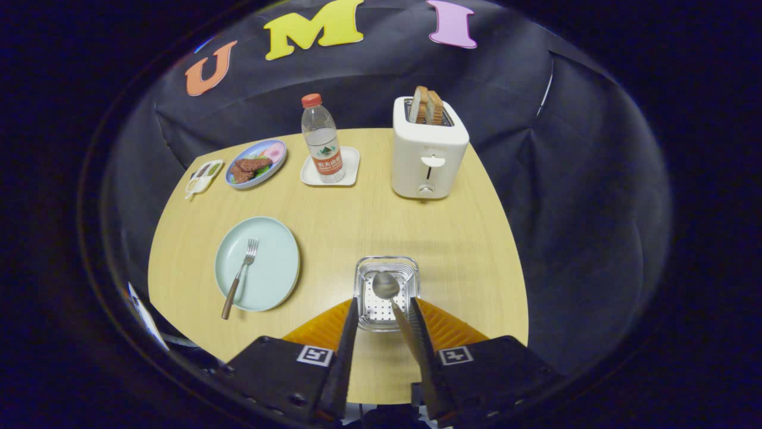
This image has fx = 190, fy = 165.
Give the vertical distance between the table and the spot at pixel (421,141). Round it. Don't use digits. Sixteen centimetres
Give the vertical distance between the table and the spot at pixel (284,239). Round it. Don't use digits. Two centimetres
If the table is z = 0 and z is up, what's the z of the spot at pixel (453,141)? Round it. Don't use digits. Seventeen centimetres
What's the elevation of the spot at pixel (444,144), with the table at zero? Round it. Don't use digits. Sixteen centimetres
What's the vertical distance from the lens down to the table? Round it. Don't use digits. Thirty-three centimetres
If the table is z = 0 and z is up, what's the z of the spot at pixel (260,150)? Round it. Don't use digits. Three centimetres
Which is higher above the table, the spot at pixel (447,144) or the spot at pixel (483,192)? The spot at pixel (447,144)
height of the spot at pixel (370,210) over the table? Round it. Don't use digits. Zero centimetres
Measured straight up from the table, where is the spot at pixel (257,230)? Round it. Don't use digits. Two centimetres
